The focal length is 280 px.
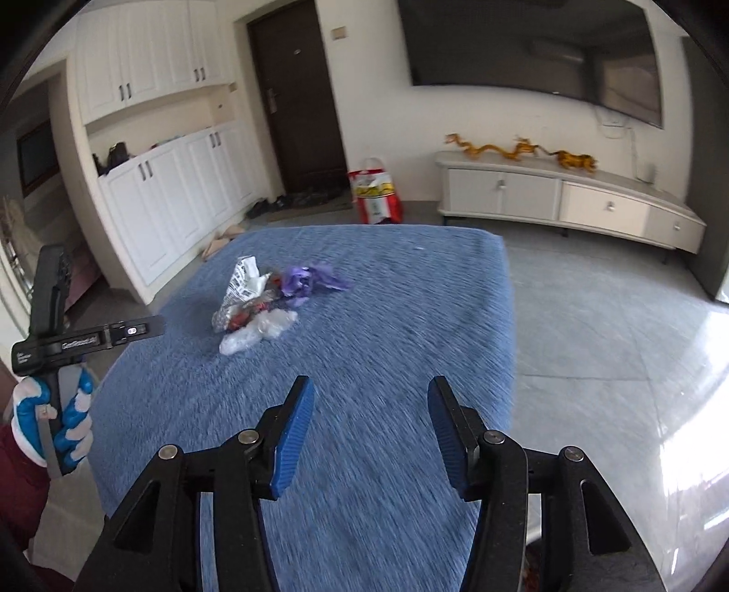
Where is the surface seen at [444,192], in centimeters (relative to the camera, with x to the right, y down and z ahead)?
(36.7, -58.3, 127.9)

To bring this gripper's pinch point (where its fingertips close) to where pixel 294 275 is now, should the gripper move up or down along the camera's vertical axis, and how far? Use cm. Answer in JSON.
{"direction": "up", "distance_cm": 8.1}

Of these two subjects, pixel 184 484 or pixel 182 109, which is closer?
pixel 184 484

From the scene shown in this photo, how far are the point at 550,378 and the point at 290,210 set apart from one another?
214.3 cm

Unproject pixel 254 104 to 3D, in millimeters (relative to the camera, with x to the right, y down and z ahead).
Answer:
(-1048, -1853, 1859)

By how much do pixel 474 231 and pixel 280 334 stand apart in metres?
0.344

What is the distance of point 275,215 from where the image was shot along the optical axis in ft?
7.116

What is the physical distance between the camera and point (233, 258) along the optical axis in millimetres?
526

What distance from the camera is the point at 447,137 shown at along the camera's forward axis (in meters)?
1.215

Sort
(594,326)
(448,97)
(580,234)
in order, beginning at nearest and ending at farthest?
1. (594,326)
2. (448,97)
3. (580,234)

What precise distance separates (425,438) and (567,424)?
63.1cm

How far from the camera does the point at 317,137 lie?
6.781 feet

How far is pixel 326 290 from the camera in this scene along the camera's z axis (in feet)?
1.261

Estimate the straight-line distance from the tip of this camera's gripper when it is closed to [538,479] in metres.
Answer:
0.086

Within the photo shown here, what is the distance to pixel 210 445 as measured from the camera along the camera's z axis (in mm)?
222

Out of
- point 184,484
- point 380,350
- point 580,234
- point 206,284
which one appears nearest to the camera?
point 184,484

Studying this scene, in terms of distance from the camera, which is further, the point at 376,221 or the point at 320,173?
the point at 320,173

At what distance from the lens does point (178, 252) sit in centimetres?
166.7

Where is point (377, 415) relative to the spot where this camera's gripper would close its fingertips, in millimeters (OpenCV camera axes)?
(4, 54, 102)

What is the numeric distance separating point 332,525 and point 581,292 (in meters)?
1.213

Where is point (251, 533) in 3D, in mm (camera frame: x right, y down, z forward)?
(-23, 43, 37)

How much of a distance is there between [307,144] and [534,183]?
1.922 metres

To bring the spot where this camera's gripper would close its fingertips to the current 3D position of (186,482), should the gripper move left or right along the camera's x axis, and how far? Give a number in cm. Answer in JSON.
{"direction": "left", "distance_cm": 4.7}

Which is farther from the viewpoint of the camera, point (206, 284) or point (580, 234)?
point (580, 234)

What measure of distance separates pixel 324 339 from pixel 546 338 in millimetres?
806

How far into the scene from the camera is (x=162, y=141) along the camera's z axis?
1443 mm

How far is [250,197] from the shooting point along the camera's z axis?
2302 mm
